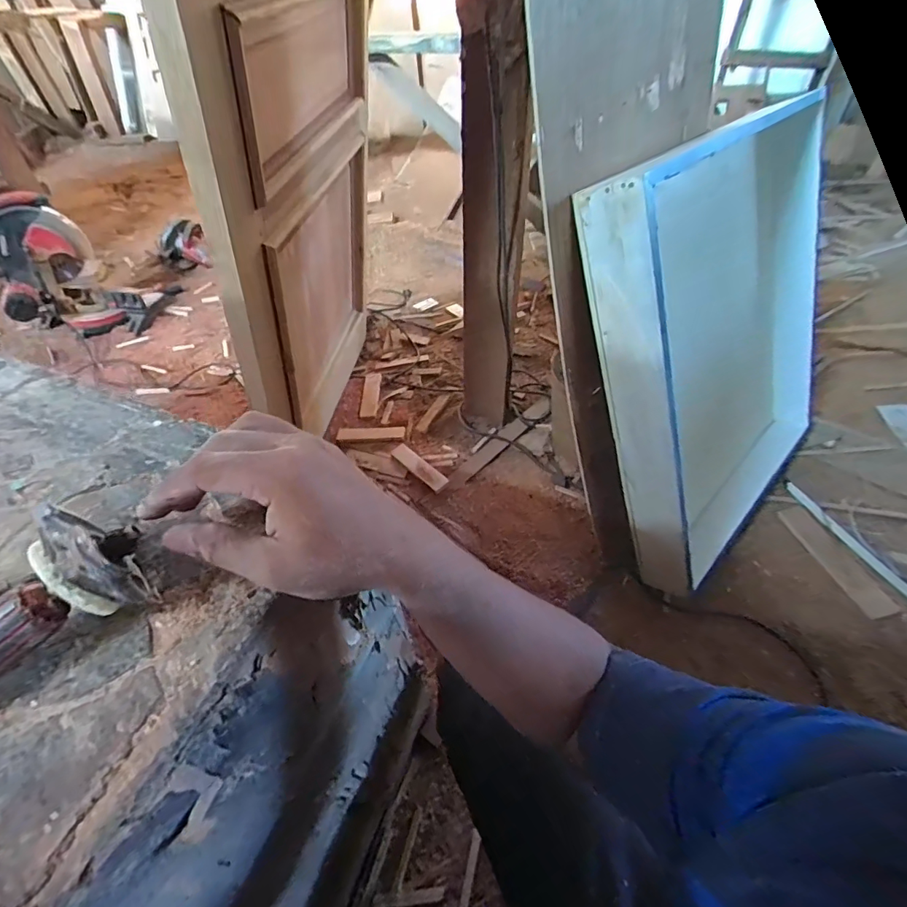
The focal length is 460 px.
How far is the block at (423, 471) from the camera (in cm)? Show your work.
Endpoints: (394, 448), (444, 487)
Physical size ≈ 16.9 cm
Size in the image = sqrt((444 - 394)^2 + (487 - 448)^2) = 63 px
Distance from the camera = focal length * physical size / size in the image = 460 * 16.9 / 63 = 123.4 cm
